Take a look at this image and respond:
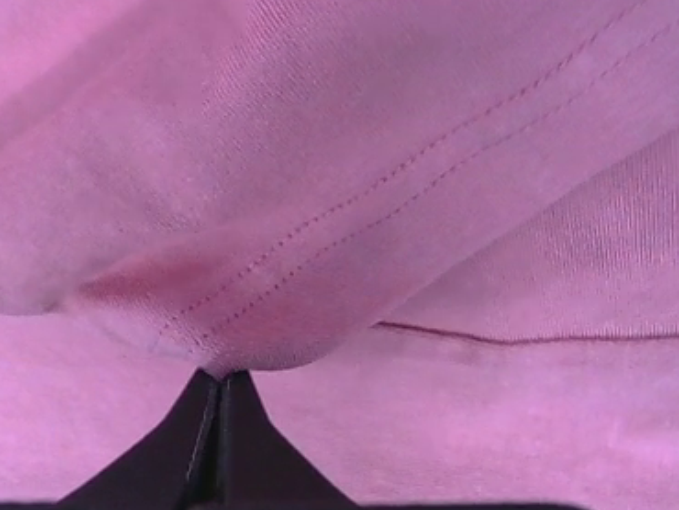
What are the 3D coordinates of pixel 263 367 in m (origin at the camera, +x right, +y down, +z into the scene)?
(-0.016, 0.024, 0.149)

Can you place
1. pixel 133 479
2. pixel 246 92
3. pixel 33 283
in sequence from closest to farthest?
pixel 133 479 < pixel 246 92 < pixel 33 283

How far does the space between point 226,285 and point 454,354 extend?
0.175 ft

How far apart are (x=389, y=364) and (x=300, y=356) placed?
2.4cm

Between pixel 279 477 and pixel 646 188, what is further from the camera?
pixel 646 188

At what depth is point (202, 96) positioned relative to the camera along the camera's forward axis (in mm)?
129

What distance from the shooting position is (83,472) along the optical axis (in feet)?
0.640

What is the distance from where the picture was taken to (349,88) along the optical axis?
0.130 meters

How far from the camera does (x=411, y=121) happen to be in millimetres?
133

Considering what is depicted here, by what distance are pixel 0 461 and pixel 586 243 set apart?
16.6 centimetres

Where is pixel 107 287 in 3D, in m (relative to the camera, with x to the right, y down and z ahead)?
(-0.049, 0.007, 0.149)

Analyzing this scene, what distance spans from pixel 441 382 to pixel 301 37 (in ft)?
0.272

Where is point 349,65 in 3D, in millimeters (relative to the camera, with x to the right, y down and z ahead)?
(1, -33, 127)

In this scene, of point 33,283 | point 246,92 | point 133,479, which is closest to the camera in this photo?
point 133,479

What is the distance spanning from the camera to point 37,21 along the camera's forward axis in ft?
0.435

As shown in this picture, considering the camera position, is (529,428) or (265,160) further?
(529,428)

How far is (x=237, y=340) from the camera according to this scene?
142mm

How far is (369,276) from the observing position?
14.4 cm

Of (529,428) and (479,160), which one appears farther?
(529,428)

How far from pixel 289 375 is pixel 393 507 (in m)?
0.135

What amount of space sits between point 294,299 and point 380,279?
1.7 cm

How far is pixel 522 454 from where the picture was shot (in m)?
0.174

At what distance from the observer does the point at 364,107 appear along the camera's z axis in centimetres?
13.2
